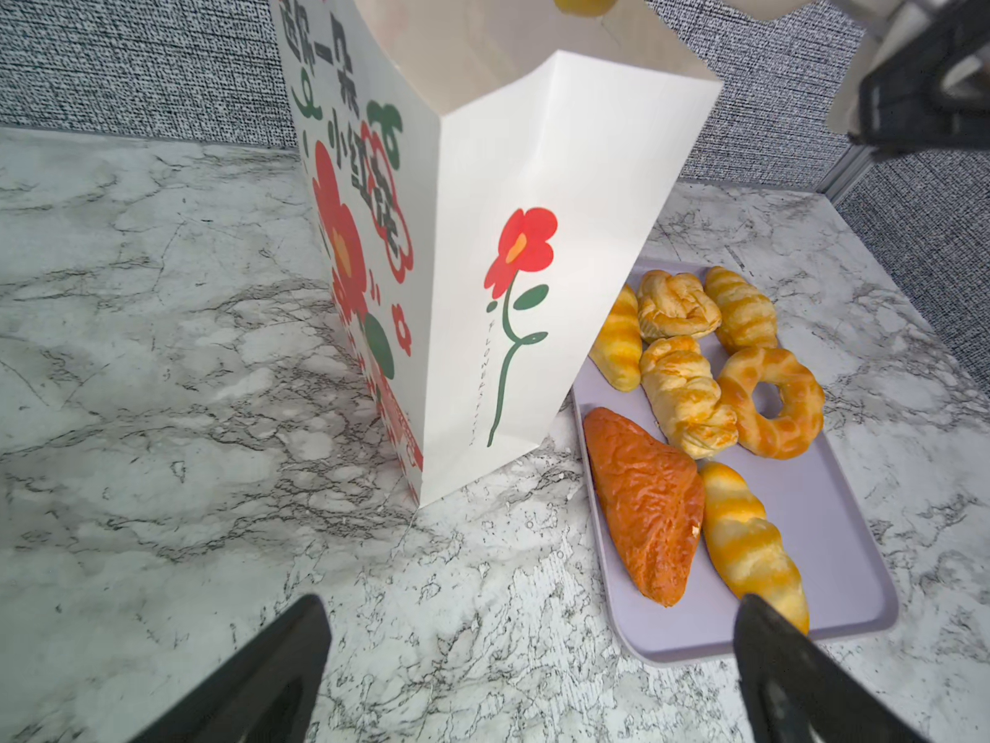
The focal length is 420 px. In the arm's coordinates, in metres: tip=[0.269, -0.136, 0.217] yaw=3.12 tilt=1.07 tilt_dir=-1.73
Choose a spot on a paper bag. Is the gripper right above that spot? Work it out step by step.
Paper bag: at (533, 257)
Spot straight below the gripper: (442, 656)
Gap right in the picture ≈ 0.004 m
Gap up in the picture ≈ 0.111 m
Picture right, in the arm's axes = (cos(yaw), sin(yaw)) = (cos(3.12), sin(3.12)) = (-1.000, 0.022)
Picture up, in the arm's axes = (-sin(yaw), cos(yaw)) = (-0.022, -1.000)
Move = gap right · picture right + gap up · picture up = 0.004 · (-1.000, 0.022) + 0.111 · (-0.022, -1.000) = (-0.006, -0.111) m
Goal = tip + move = (0.269, -0.136) + (-0.006, -0.111) = (0.263, -0.247) m
Length of the move = √((-0.006)² + (-0.111)²) = 0.111 m
Lined up (within 0.02 m)? 0.111 ≥ 0.02, so no
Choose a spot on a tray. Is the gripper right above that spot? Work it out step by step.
Tray: at (847, 553)
Spot straight below the gripper: (442, 656)
Gap right in the picture ≈ 0.354 m
Gap up in the picture ≈ 0.074 m
Picture right, in the arm's axes = (cos(yaw), sin(yaw)) = (cos(3.12), sin(3.12)) = (-1.000, 0.022)
Picture up, in the arm's axes = (-sin(yaw), cos(yaw)) = (-0.022, -1.000)
Move = gap right · picture right + gap up · picture up = 0.354 · (-1.000, 0.022) + 0.074 · (-0.022, -1.000) = (-0.356, -0.066) m
Goal = tip + move = (0.269, -0.136) + (-0.356, -0.066) = (-0.087, -0.202) m
Length of the move = √((-0.356)² + (-0.066)²) = 0.362 m
Lined up (within 0.02 m)? 0.362 ≥ 0.02, so no
